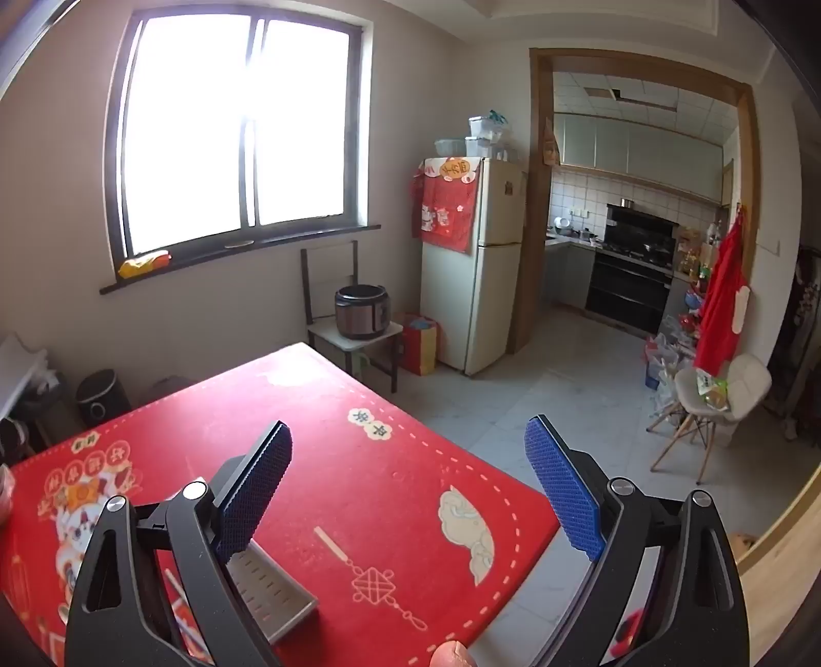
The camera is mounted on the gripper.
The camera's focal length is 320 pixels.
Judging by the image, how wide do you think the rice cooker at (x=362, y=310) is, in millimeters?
269 mm.

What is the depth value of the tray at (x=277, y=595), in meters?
0.286 m.

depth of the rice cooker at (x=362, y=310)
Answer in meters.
1.472 m.

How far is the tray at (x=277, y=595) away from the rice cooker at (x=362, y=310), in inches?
50.3 in.

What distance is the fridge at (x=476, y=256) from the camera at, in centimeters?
170.0 cm.

